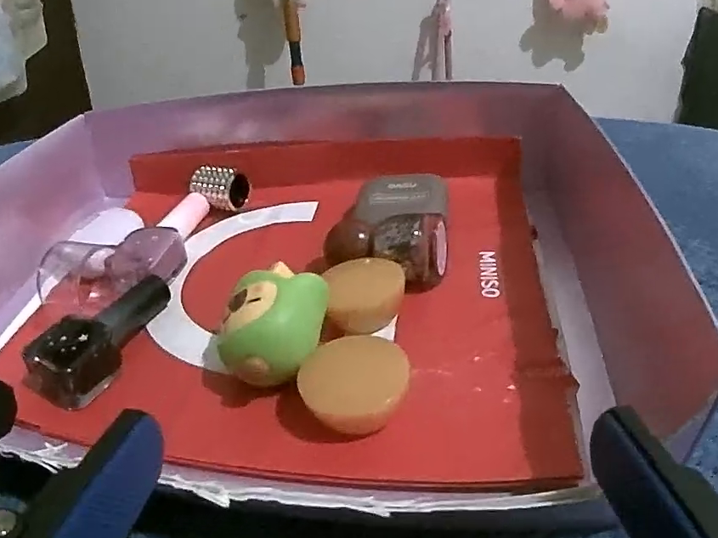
To be horizontally centred in the photo, the lilac tray at 644,342 would need to move left.
camera-frame move from the lilac tray at 644,342 to the green bear toy at 276,312: 11.7 centimeters left, 0.8 centimeters up and 3.0 centimeters forward
